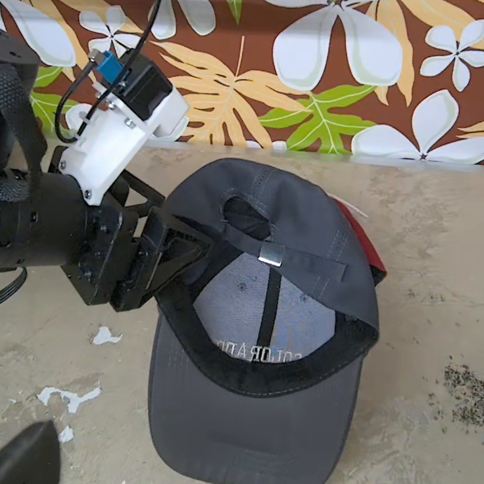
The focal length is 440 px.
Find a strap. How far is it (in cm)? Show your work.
Position in the image: (273, 254)
Opposite edges: (224, 235), (342, 277)
Size in pixels = √((342 - 224)² + (277 - 235)²) = 125 px
Actual size ≈ 11.1 cm
Depth = focal length × actual size / size in pixels = 440 × 11.1 / 125 = 39.1 cm
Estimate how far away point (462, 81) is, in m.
0.634
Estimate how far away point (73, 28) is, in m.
0.675
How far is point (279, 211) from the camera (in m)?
0.395
